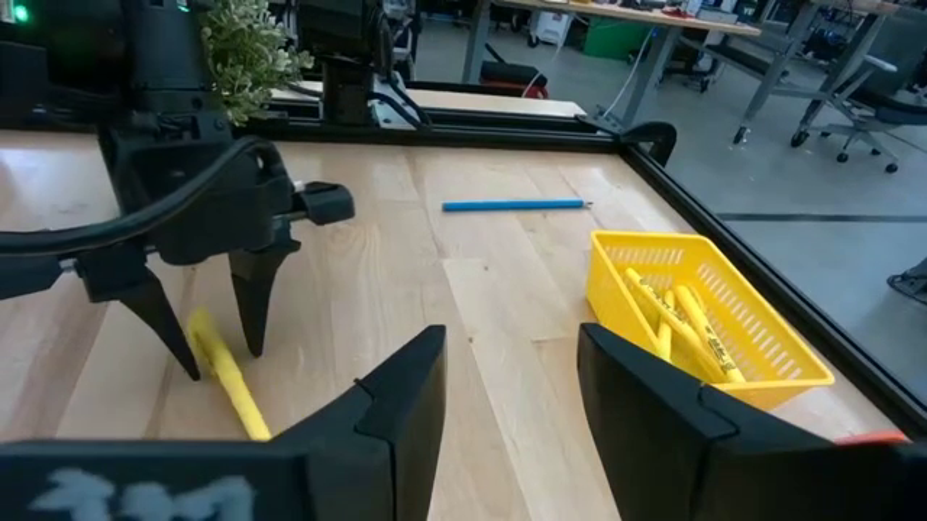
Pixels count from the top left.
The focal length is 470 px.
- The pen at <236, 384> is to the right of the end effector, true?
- no
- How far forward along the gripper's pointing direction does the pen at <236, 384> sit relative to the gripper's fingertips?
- approx. 129 mm
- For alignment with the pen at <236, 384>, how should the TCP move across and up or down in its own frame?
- 143 mm left, 105 mm down
